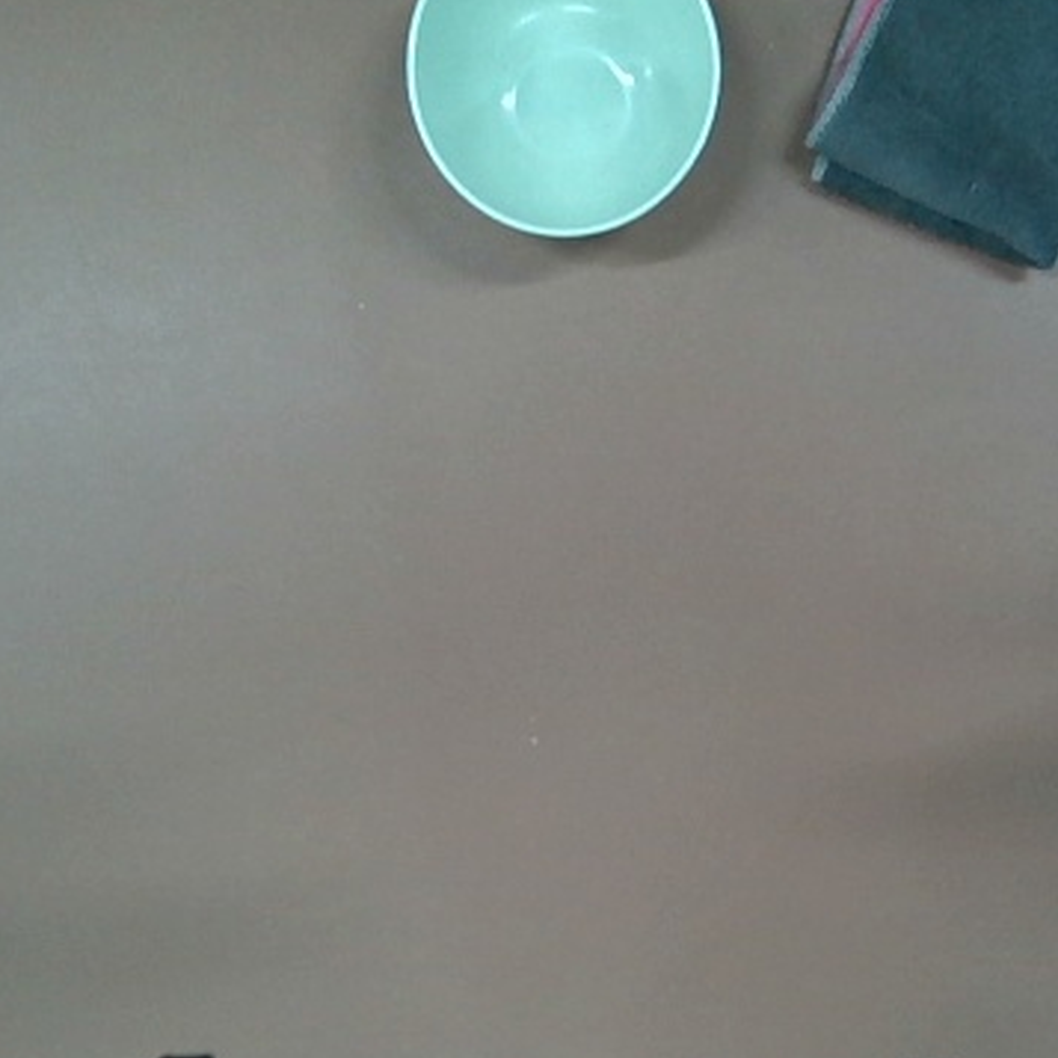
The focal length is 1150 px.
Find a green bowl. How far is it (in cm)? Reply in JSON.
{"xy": [564, 75], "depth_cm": 47.6}
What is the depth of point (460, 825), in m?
0.563
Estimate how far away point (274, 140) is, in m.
0.492
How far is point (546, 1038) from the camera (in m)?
0.589
